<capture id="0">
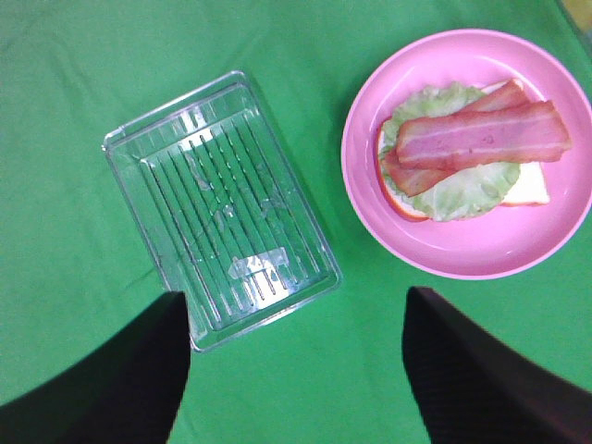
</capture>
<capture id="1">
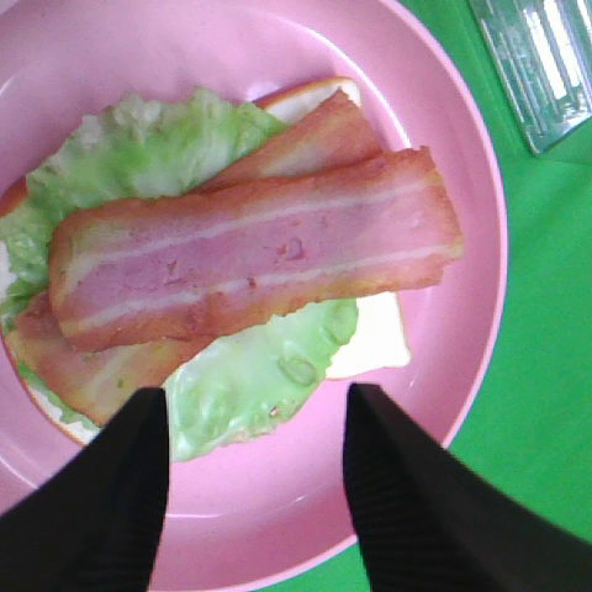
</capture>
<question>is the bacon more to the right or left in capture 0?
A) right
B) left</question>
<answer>A</answer>
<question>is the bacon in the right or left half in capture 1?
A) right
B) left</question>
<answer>B</answer>
